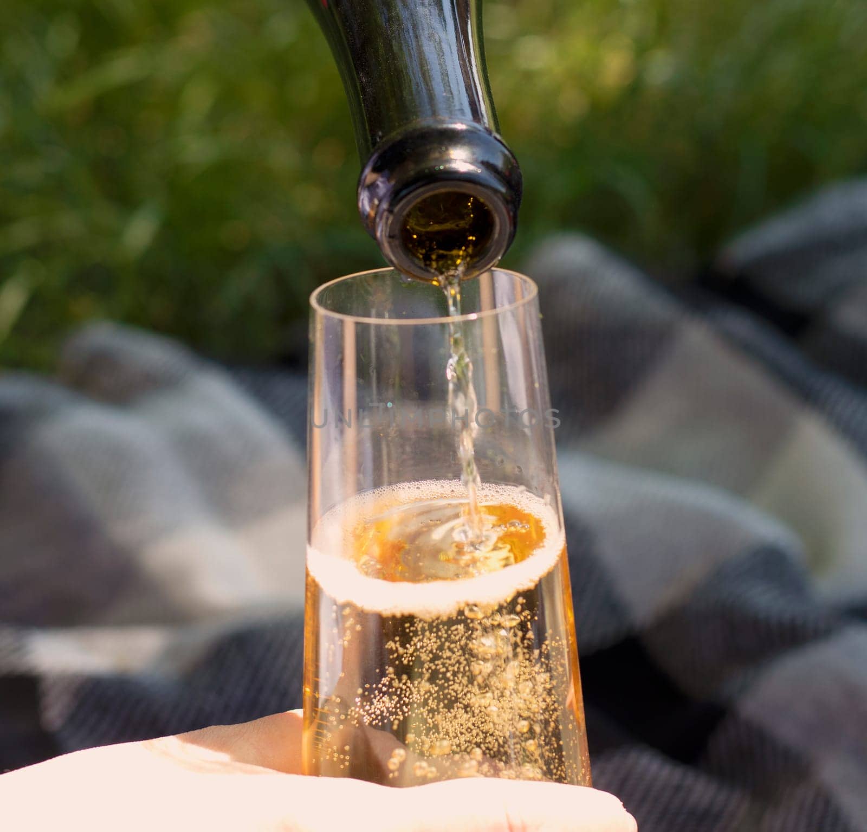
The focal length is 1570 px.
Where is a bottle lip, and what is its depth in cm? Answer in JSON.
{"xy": [436, 174], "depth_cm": 27.3}
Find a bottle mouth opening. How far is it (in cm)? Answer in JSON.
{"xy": [445, 230], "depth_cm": 29.6}
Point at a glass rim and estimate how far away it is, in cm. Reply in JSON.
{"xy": [420, 320], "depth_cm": 30.7}
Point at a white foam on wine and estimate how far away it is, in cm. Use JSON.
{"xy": [432, 591], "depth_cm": 30.9}
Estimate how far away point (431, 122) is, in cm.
28.0
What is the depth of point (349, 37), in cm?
30.6
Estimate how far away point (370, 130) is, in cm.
29.3
